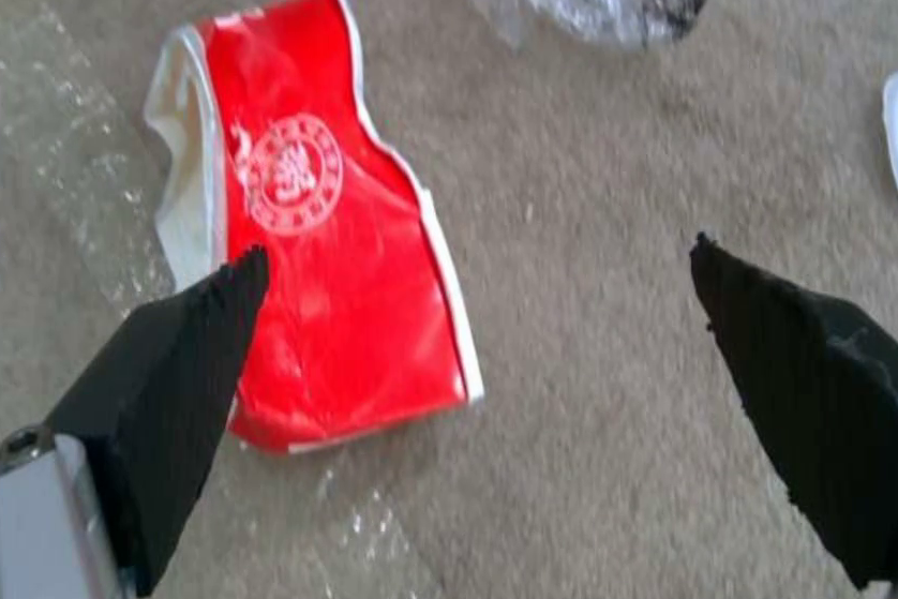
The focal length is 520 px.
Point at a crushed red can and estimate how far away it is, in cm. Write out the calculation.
Pixel: (285, 167)
Edges: (171, 267), (419, 183)
Apparent size = sqrt((419 - 171)**2 + (267 - 183)**2) = 262 px
True size ~ 10.6 cm
Distance from the camera = focal length * true size / apparent size = 520 * 10.6 / 262 = 21.0 cm
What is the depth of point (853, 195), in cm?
28.9
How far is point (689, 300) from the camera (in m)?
0.255
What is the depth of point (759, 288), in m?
0.100
